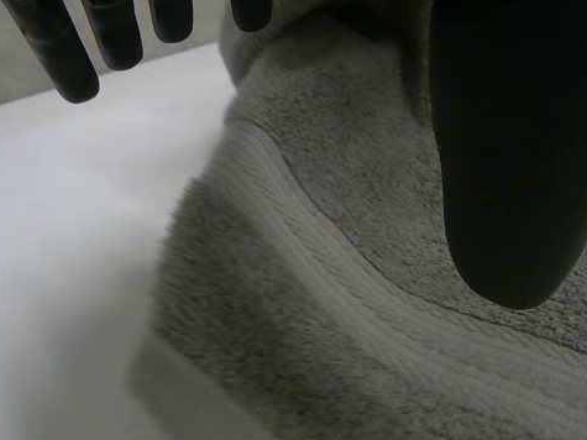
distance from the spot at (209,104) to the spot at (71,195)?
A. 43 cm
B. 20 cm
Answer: B.
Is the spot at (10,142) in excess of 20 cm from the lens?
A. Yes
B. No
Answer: A.
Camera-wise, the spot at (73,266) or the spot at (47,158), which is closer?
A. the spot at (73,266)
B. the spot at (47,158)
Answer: A.
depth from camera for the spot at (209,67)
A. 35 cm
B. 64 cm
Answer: B.
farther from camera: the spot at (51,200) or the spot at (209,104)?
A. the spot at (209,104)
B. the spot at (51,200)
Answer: A.
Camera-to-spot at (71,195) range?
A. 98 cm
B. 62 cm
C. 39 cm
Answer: C.
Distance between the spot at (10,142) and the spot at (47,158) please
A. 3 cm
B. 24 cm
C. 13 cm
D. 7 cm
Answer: D.
